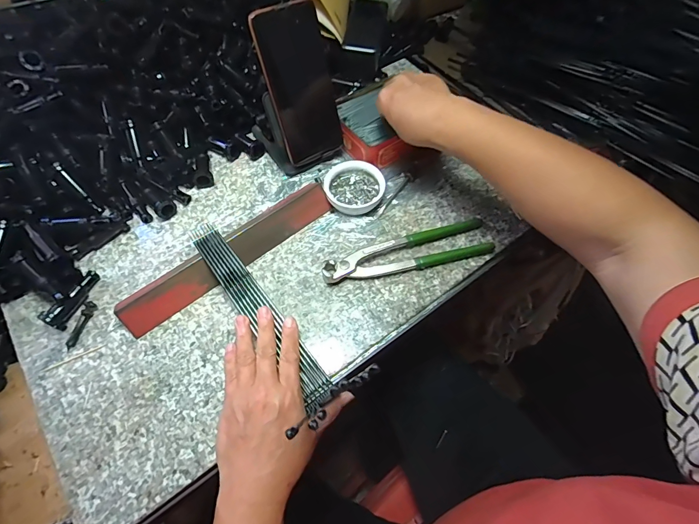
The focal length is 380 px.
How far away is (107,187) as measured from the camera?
469 mm

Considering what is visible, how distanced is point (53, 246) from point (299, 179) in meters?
0.283

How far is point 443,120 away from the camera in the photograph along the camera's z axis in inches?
15.26

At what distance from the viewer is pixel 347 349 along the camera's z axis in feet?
1.293

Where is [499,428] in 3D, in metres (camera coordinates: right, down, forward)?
(0.189, 0.211, 0.484)

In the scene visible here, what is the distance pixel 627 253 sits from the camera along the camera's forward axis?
12.19 inches

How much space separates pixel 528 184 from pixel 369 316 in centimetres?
20.2

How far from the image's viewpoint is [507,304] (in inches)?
37.31

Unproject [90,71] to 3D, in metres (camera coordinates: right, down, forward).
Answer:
(-0.325, -0.240, 0.482)

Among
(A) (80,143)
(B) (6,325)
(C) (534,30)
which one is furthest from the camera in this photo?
(C) (534,30)

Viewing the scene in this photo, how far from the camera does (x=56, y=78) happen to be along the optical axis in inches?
17.81

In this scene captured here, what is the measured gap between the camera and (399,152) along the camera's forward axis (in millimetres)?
506

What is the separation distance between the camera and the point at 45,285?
0.389 metres

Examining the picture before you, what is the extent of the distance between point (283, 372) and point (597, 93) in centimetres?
59.0

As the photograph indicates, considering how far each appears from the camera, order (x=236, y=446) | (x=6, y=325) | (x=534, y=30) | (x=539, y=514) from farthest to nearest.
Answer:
(x=534, y=30)
(x=6, y=325)
(x=236, y=446)
(x=539, y=514)

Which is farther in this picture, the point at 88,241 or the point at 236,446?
the point at 88,241

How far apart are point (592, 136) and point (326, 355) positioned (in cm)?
49.4

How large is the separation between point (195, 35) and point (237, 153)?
0.174m

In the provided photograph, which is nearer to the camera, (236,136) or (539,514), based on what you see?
(539,514)

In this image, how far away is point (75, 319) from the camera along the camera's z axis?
0.405 m

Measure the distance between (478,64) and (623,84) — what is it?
0.712 ft

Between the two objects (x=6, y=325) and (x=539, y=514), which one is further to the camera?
(x=6, y=325)

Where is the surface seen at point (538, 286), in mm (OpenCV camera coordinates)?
(450, 58, 913)
